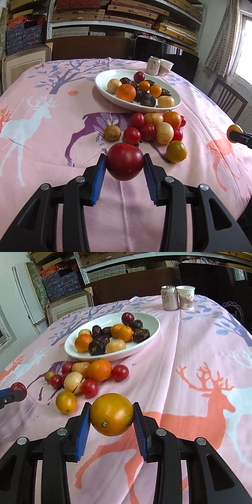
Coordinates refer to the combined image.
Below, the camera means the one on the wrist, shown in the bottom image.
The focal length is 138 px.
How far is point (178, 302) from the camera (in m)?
0.432
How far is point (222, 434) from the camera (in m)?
0.115
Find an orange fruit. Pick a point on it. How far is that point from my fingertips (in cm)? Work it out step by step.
Where the fingertips would meet: pixel (113, 409), depth ≈ 12.9 cm
Orange fruit: pixel (111, 415), depth ≈ 10.1 cm
Ahead = object depth - fingertip depth = 10.1 - 12.9 = -2.8 cm
Right of the fingertips ≈ -0.2 cm
Down from the fingertips ≈ -0.3 cm
Total distance = √(ahead² + right² + down²) = √((-2.8)² + (-0.2)² + (-0.3)²) = 2.8 cm
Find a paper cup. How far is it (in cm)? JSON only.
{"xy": [185, 296], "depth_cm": 38.3}
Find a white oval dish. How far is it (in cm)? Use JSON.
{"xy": [147, 339], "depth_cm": 26.2}
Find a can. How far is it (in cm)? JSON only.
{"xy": [169, 298], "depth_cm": 41.6}
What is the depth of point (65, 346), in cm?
34.2
